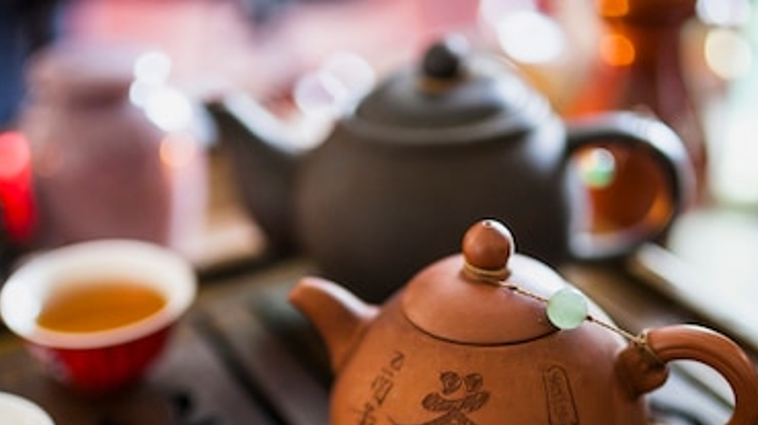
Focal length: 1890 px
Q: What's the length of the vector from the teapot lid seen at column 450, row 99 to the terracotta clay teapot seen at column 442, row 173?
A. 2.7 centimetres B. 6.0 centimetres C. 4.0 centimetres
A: A.
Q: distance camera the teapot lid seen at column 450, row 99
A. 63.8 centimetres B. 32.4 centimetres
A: A.
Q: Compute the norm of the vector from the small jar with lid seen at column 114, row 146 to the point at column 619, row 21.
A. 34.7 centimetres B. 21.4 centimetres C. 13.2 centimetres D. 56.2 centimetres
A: B.
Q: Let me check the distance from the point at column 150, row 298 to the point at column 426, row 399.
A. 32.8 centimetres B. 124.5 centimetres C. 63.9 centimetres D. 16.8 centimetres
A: D.
